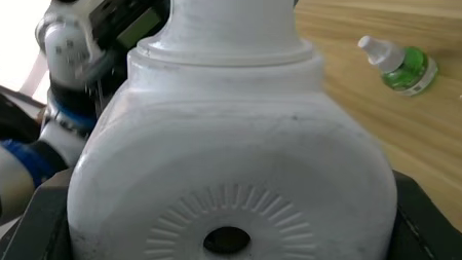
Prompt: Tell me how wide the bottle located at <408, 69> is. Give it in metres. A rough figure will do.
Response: 0.04 m.

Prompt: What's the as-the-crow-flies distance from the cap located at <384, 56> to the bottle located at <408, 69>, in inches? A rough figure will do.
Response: 1 in.

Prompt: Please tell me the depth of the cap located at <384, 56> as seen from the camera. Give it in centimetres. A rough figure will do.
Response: 38 cm.

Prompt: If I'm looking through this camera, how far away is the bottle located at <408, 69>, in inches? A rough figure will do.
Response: 15 in.

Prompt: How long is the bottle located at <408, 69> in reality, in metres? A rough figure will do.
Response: 0.08 m.

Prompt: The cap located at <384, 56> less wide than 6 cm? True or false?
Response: True.

